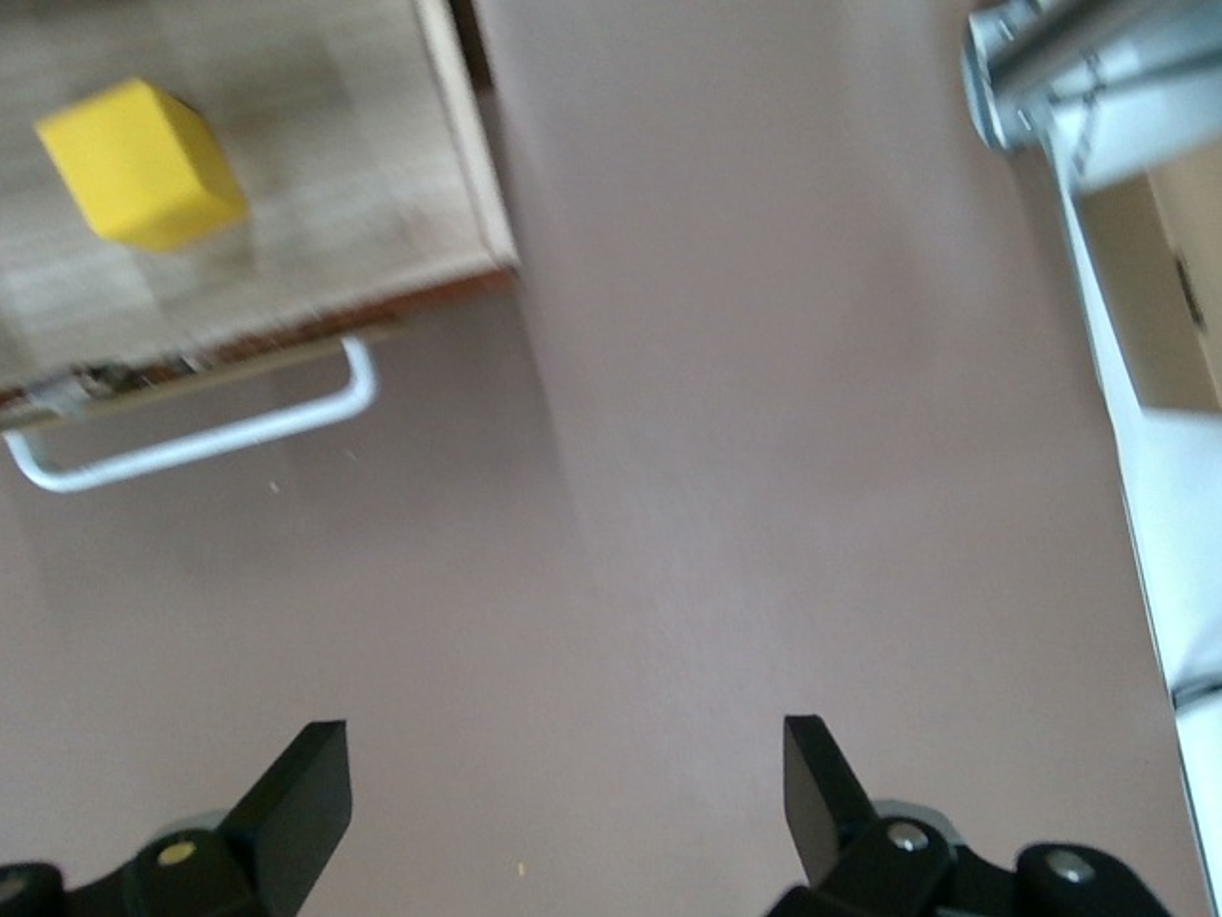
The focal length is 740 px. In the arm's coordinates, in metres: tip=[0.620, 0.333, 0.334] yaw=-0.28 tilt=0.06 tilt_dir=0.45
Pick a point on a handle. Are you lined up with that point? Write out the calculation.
Handle: at (340, 405)
Where the gripper would land: (574, 512)
Error right in the image ≈ -0.108 m
Error up in the image ≈ 0.072 m
Image right, in the arm's axes = (cos(yaw), sin(yaw)) = (cos(-0.28), sin(-0.28)) = (0.961, -0.276)
Image up, in the arm's axes = (-sin(yaw), cos(yaw)) = (0.276, 0.961)
Move = error right × image right + error up × image up = -0.108 × (0.961, -0.276) + 0.072 × (0.276, 0.961) = (-0.084, 0.099) m
New position = tip + move = (0.620, 0.333) + (-0.084, 0.099) = (0.536, 0.432) m
Length of the move = √((-0.084)² + 0.099²) = 0.130 m
Lined up (within 0.02 m)? 0.130 ≥ 0.02, so no
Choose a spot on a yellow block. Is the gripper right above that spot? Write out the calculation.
Yellow block: at (142, 163)
Where the gripper would land: (574, 512)
Error right in the image ≈ -0.175 m
Error up in the image ≈ 0.173 m
Image right, in the arm's axes = (cos(yaw), sin(yaw)) = (cos(-0.28), sin(-0.28)) = (0.961, -0.276)
Image up, in the arm's axes = (-sin(yaw), cos(yaw)) = (0.276, 0.961)
Move = error right × image right + error up × image up = -0.175 × (0.961, -0.276) + 0.173 × (0.276, 0.961) = (-0.120, 0.215) m
New position = tip + move = (0.620, 0.333) + (-0.120, 0.215) = (0.500, 0.548) m
Length of the move = √((-0.120)² + 0.215²) = 0.246 m
Lined up (within 0.02 m)? 0.246 ≥ 0.02, so no
